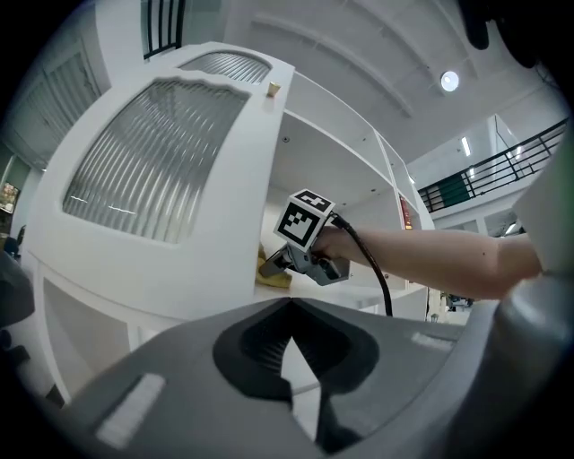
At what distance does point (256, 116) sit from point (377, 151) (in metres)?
0.489

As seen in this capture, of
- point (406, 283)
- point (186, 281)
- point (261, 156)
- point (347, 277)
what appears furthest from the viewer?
point (406, 283)

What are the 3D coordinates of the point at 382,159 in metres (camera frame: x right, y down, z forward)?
(0.336, -0.257, 0.395)

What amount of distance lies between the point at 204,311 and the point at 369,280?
0.443 metres

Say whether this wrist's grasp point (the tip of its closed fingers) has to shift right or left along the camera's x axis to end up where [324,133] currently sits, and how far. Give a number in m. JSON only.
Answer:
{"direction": "right", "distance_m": 0.063}

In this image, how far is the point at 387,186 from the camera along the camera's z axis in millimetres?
358

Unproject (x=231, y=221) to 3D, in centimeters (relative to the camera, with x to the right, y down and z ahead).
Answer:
(-4.9, -0.7, 11.0)

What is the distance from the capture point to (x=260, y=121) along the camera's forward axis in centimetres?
15.0

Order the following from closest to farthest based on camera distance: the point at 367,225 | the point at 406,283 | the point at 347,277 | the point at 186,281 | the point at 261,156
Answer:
the point at 186,281 < the point at 261,156 < the point at 347,277 < the point at 406,283 < the point at 367,225

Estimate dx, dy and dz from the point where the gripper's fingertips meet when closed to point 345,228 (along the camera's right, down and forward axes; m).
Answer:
(0.082, -0.057, 0.093)

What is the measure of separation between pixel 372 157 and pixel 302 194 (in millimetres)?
433

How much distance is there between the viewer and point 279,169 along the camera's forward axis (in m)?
0.351

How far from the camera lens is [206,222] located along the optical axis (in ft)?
0.330

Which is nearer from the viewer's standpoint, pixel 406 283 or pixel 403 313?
pixel 406 283

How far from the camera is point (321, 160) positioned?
30.5 centimetres

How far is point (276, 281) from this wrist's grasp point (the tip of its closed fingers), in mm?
190

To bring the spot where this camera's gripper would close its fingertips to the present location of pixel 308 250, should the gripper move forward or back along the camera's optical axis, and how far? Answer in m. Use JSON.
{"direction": "forward", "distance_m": 0.093}

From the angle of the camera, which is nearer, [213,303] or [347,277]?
[213,303]

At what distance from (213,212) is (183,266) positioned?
4.9cm

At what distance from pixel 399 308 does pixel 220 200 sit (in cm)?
78.7

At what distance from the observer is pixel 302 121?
0.212 metres

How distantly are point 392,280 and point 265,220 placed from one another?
0.410 metres

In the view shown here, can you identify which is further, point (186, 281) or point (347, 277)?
point (347, 277)

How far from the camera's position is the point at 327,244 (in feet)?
0.737

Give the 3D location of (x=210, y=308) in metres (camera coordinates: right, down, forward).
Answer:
(-0.061, 0.061, 0.088)

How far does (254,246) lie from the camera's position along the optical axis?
115 millimetres

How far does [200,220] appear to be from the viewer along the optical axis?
99 mm
